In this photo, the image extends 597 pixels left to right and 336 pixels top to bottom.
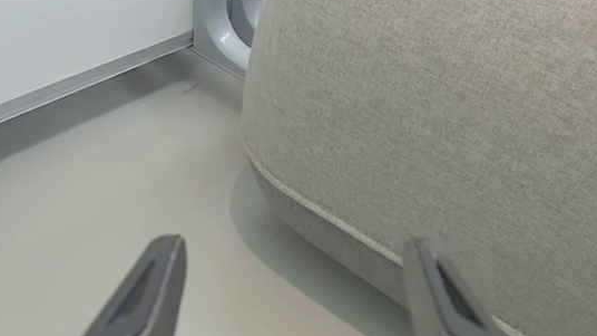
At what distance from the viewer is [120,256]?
1.634ft

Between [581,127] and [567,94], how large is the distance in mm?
19

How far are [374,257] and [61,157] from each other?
36.8 cm

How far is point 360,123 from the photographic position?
369mm

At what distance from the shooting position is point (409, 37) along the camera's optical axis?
1.089 ft

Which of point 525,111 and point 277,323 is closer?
point 525,111

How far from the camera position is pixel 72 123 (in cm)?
63.3

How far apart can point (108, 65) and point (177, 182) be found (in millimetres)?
152

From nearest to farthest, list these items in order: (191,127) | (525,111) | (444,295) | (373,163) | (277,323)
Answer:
(444,295)
(525,111)
(373,163)
(277,323)
(191,127)

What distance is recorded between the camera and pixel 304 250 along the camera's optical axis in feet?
1.795

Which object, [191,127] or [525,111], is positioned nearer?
[525,111]

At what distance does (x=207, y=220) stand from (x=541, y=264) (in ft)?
1.082

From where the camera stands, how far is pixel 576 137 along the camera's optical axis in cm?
29.7

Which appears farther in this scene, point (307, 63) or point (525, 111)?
point (307, 63)

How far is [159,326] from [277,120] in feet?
1.126

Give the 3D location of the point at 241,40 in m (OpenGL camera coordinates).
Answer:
(-0.075, 0.168, -0.739)

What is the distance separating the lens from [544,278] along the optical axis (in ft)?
1.098

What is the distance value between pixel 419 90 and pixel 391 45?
32mm

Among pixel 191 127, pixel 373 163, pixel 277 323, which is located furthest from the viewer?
pixel 191 127

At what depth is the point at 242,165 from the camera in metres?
0.631

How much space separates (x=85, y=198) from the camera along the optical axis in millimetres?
549

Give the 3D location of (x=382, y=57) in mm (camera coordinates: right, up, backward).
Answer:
(52, 67, -344)

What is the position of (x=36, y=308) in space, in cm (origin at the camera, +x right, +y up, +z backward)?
(-22.2, -11.9, -44.1)
